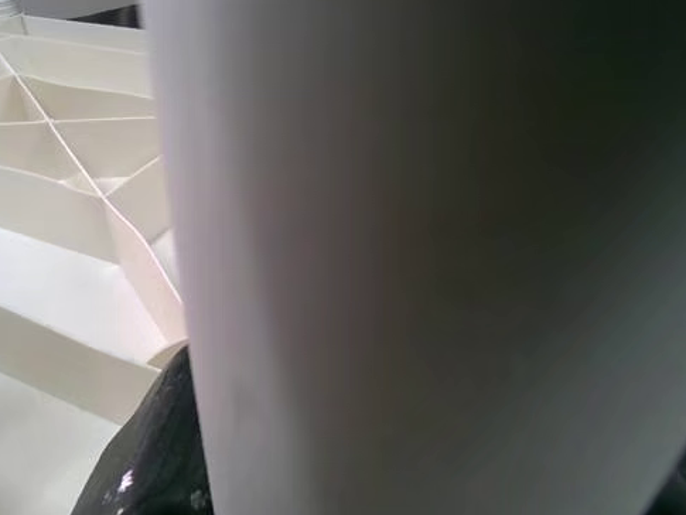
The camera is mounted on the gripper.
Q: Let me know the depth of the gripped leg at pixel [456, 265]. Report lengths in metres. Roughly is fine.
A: 0.05 m.
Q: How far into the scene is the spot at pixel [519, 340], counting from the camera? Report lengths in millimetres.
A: 52 mm.
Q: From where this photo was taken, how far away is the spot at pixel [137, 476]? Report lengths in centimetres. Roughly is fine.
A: 6 cm.
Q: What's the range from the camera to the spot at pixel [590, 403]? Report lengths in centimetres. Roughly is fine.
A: 6 cm.
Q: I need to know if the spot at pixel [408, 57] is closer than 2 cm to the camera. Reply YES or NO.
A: NO.
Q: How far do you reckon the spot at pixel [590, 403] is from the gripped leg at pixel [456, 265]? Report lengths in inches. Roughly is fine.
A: 1 in.
